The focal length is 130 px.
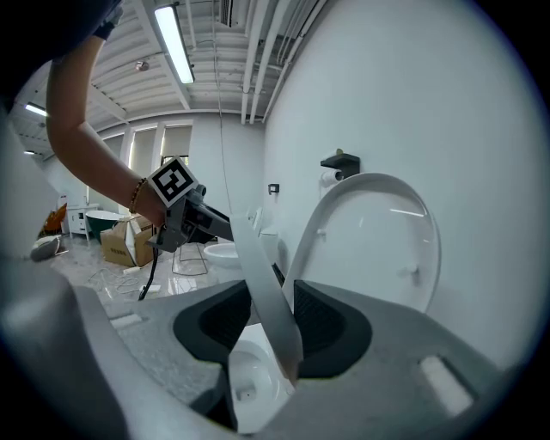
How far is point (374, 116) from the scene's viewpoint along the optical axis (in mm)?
351

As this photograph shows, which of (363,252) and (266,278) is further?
(363,252)

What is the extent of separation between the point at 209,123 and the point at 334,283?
3.208m

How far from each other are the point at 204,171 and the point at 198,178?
0.638ft

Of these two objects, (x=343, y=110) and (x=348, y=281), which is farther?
(x=343, y=110)

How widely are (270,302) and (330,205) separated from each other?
13.21 inches

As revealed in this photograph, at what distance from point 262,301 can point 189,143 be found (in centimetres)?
325.3

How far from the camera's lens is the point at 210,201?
96.58 inches

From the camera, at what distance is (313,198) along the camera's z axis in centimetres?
83.3

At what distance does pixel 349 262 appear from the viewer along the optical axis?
278 mm

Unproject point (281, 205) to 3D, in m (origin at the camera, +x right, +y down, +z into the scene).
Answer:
(0.108, -0.133, 1.472)

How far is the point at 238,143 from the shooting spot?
239.3cm

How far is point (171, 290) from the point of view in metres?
1.010

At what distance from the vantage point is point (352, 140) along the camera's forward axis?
48.3 centimetres

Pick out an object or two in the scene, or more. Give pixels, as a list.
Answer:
- seat (257, 266)

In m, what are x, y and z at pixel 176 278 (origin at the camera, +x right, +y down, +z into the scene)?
(-1.103, 0.702, 1.231)

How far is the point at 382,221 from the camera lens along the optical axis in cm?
22.0

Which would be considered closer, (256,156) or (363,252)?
(363,252)
